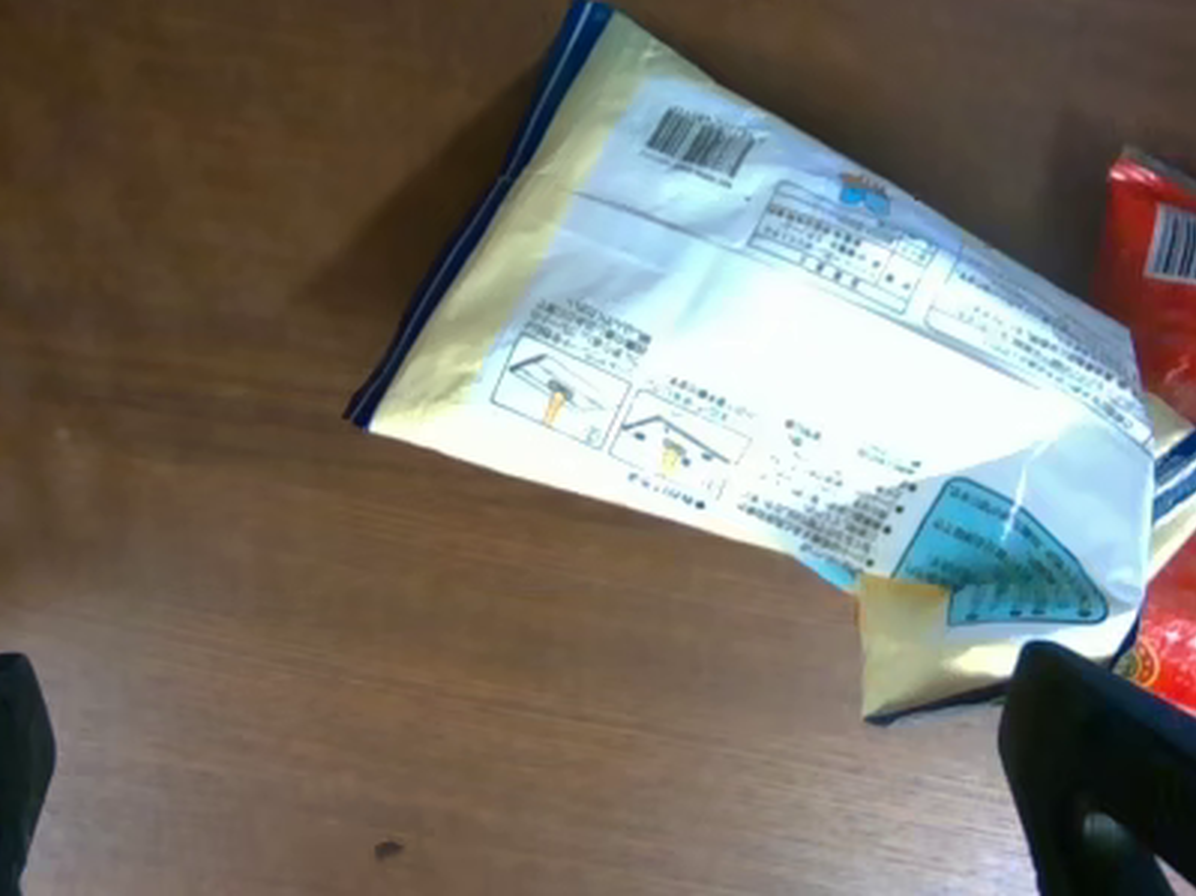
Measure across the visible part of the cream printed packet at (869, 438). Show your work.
Actual size ≈ 18.2 cm
Opposite edges: (478, 213), (1143, 596)
Size in the image = √((1143 - 478)² + (596 - 213)²) = 767 px
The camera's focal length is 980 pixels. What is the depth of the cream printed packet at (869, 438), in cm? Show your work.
Depth = focal length × actual size / size in the image = 980 × 18.2 / 767 = 23.3 cm
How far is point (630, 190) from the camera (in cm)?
24.5
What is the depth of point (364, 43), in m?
0.287
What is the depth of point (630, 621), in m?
0.296
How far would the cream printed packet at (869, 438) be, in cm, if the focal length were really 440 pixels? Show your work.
Depth = focal length × actual size / size in the image = 440 × 18.2 / 767 = 10.4 cm
